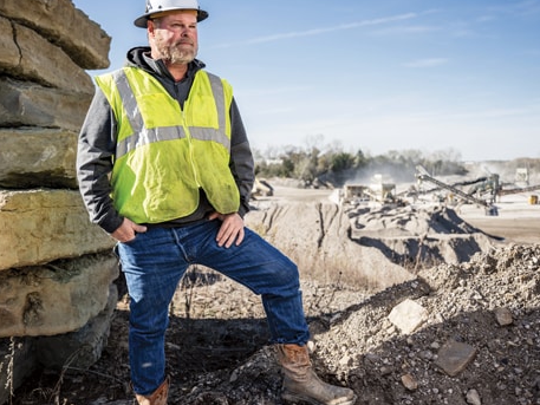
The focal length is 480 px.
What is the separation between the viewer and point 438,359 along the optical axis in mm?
3107

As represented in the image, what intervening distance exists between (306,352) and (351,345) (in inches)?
20.8

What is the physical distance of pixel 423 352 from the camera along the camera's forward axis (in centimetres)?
318

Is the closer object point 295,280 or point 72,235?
point 295,280

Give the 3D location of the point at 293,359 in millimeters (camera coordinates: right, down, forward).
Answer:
(137, 948, 2925)

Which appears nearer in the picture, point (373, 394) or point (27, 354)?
point (373, 394)

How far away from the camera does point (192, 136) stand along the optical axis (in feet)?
8.64

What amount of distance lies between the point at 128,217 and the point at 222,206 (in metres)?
0.53

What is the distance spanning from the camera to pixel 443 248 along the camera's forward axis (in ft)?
34.5

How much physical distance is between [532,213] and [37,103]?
26.2m

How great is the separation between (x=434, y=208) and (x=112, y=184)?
14.2 meters

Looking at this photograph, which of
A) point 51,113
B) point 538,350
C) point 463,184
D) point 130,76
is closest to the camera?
point 130,76

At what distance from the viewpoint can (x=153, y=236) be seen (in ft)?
8.56

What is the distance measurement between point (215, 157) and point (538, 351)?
7.58 ft

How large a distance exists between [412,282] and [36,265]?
2.91 metres

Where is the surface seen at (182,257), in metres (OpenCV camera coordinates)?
(-0.50, 0.31, 2.69)

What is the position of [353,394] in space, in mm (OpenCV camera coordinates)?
(492, 1143, 2908)

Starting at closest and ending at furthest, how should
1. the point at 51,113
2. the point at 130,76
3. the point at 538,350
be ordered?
the point at 130,76, the point at 538,350, the point at 51,113

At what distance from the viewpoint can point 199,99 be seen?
2725 millimetres

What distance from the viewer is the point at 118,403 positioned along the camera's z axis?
10.6 ft

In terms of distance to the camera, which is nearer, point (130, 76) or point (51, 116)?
point (130, 76)

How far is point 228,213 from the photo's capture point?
2.76 metres

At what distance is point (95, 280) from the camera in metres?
3.73
